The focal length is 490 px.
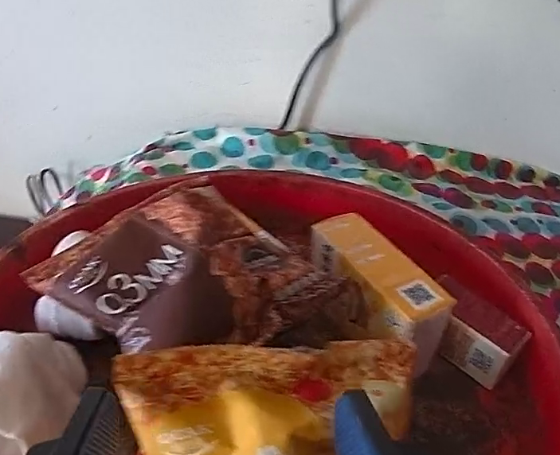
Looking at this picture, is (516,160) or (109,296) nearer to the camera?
(109,296)

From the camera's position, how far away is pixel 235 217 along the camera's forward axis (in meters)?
0.24

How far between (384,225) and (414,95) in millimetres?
179

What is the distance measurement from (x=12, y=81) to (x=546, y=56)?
579 millimetres

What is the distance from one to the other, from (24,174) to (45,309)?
42.4 centimetres

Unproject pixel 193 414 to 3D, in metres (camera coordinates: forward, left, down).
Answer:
(0.149, 0.028, 0.061)

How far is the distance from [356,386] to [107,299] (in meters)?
0.11

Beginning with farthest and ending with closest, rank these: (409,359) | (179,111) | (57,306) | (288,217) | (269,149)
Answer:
(179,111), (269,149), (288,217), (57,306), (409,359)

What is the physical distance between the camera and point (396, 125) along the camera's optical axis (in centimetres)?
46.4

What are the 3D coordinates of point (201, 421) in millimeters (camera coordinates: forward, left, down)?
(148, 24, 63)

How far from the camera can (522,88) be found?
41.6 centimetres

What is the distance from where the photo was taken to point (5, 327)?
0.795ft

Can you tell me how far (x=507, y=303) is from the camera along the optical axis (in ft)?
0.86

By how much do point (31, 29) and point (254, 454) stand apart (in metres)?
0.52

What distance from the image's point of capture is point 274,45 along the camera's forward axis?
443mm

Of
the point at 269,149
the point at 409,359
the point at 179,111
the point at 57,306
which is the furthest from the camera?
the point at 179,111

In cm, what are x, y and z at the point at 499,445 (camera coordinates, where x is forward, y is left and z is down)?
(21.1, -11.4, 10.6)

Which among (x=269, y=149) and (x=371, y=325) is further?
(x=269, y=149)

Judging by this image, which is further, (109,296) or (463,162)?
(463,162)

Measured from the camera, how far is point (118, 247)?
0.716 ft

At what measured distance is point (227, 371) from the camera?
16.5 cm

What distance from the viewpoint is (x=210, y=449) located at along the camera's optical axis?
0.14m

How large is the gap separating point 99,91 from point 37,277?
0.34 m
